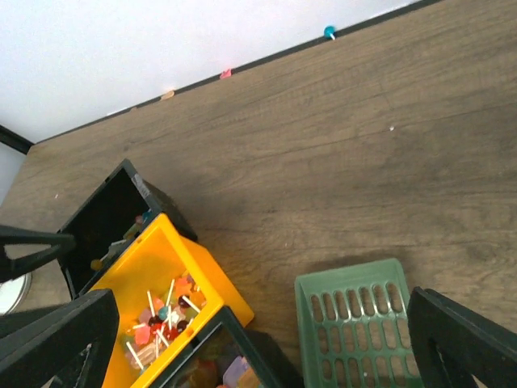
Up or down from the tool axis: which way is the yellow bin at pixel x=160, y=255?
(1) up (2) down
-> (2) down
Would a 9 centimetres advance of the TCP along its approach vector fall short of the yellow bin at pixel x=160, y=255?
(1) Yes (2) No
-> (1) Yes
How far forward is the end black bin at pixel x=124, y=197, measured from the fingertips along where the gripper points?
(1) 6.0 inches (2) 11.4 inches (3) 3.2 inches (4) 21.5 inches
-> (2) 11.4 inches
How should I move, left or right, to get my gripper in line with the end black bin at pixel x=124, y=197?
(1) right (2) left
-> (2) left
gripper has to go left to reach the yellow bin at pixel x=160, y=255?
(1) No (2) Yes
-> (2) Yes
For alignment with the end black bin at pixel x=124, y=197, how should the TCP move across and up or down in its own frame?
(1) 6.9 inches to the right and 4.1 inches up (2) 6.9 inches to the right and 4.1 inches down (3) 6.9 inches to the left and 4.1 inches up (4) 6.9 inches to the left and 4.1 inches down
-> (4) 6.9 inches to the left and 4.1 inches down
